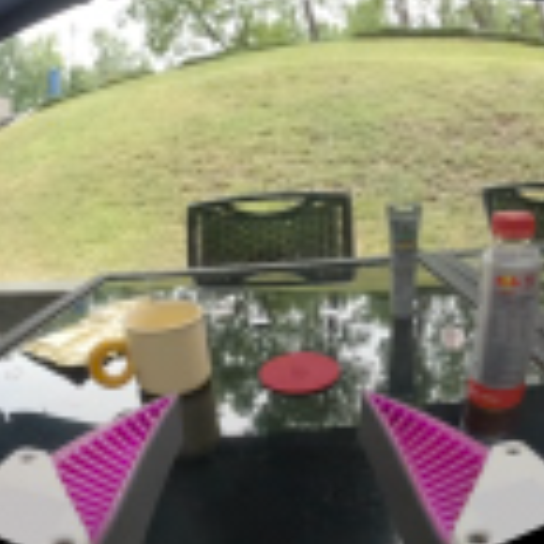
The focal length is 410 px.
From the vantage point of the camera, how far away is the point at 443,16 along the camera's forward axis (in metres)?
3.689

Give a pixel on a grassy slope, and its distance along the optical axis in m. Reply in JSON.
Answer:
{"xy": [297, 128], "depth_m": 3.696}

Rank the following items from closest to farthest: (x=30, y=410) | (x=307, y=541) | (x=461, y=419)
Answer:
1. (x=307, y=541)
2. (x=461, y=419)
3. (x=30, y=410)

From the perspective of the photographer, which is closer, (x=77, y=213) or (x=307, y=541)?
(x=307, y=541)

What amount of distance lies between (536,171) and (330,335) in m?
3.688

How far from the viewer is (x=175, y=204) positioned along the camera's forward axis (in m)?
3.448

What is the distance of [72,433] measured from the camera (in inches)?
13.75

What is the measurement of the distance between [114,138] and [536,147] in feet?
14.283

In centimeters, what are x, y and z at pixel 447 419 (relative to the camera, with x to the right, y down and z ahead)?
(16.1, 13.8, 33.4)

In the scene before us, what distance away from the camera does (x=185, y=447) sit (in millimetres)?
335

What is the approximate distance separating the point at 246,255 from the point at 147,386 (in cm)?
75.4

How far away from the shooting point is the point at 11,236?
347.1 cm

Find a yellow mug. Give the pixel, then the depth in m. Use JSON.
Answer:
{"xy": [166, 344], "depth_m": 0.401}

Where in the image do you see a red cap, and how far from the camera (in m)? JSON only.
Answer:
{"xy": [513, 227], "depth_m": 0.301}

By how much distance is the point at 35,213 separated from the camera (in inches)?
141.41

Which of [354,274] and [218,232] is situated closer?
[354,274]

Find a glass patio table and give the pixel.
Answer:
[16, 419]

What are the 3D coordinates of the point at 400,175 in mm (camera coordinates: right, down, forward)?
(1098, -798, 3294)

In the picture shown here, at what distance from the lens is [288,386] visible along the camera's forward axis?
0.420 metres

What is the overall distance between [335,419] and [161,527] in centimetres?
18.8

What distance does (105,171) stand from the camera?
12.317 ft
